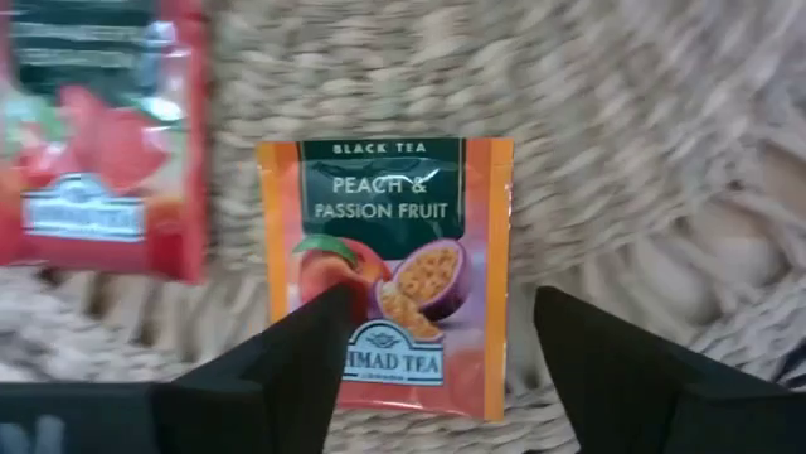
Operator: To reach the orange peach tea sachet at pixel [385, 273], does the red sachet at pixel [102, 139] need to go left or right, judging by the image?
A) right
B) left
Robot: A) right
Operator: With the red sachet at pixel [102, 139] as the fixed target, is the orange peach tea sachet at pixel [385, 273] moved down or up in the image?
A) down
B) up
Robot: B) up
